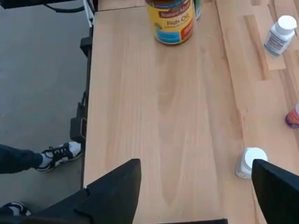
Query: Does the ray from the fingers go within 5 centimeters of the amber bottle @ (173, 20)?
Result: No
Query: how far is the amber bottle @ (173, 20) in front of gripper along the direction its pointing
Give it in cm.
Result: 29.1 centimeters
